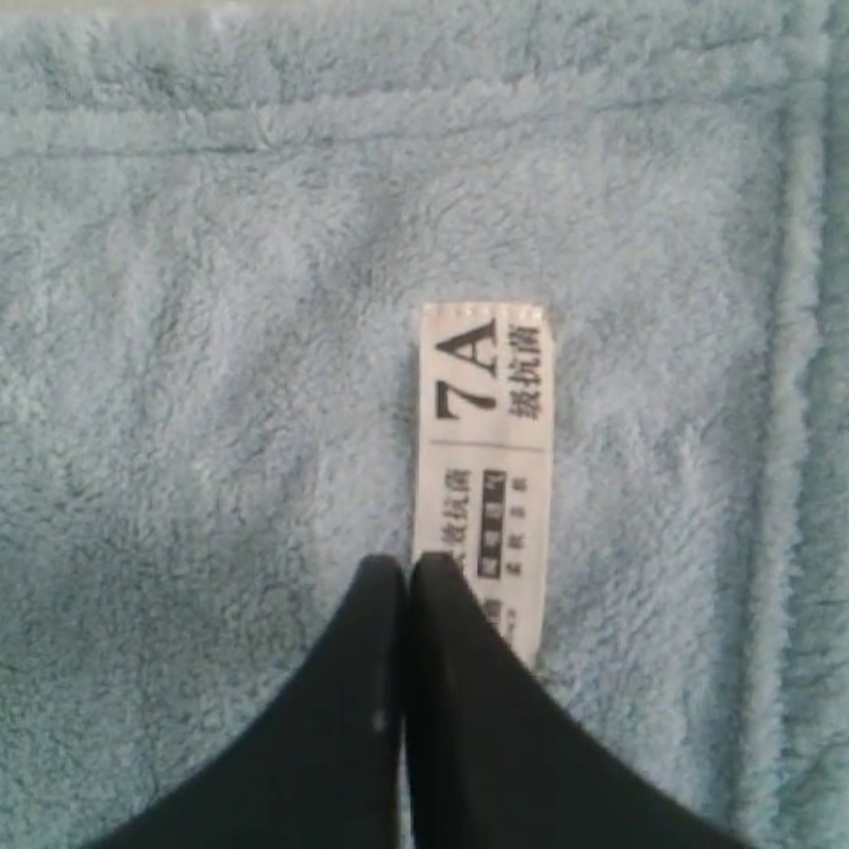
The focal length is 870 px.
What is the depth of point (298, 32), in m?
0.141
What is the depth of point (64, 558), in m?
0.144
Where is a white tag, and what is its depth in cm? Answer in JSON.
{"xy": [483, 352], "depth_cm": 13.3}
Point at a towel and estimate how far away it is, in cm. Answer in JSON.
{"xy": [154, 243], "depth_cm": 14.4}
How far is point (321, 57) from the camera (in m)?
0.141
